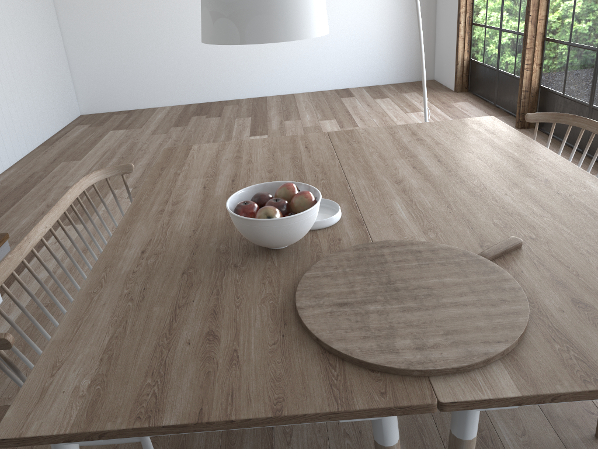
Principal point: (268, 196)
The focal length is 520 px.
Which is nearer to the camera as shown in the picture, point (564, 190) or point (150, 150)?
point (564, 190)

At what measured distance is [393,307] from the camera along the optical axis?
4.36 feet

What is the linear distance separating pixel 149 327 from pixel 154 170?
133 cm

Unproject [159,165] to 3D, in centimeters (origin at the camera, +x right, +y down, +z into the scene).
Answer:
(-57, -16, 267)

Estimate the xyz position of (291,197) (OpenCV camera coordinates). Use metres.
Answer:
(0.07, 0.00, 1.72)

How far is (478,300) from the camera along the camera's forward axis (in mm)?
1321

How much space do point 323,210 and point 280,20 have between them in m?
0.72

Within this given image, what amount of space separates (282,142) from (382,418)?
1.86 m

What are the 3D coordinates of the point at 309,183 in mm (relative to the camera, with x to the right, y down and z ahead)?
(173, -59, 2235)

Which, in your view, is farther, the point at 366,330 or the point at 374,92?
the point at 374,92

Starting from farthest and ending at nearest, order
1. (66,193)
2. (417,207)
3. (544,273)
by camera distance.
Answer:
(66,193) → (417,207) → (544,273)

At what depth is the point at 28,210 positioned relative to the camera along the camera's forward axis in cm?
433

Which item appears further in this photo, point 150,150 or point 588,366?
point 150,150

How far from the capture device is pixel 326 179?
88.7 inches

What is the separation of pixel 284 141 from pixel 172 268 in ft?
4.41

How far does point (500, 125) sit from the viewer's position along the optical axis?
273 centimetres

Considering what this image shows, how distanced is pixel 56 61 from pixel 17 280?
19.8 feet

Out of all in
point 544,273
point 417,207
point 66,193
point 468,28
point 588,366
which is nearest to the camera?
point 588,366

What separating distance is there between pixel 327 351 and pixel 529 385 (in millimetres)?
432

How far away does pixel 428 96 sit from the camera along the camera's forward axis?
6.64 m

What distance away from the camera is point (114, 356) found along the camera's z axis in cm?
129

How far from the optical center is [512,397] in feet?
3.44

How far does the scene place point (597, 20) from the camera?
3912 millimetres
